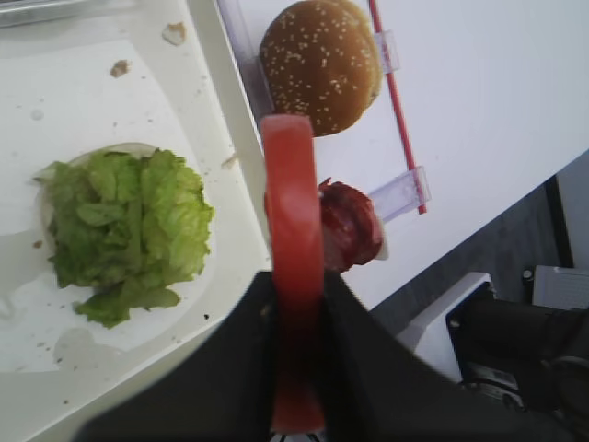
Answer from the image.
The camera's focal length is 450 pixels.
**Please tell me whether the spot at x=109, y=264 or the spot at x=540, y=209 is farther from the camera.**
The spot at x=540, y=209

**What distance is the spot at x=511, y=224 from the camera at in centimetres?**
Roughly 181.3 centimeters

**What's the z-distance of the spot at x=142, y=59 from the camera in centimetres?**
Roughly 29.9 centimeters

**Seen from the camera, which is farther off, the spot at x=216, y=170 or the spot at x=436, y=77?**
The spot at x=436, y=77

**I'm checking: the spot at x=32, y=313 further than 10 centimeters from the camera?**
Yes

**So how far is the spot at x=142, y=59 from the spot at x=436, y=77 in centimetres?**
Roughly 31.7 centimeters

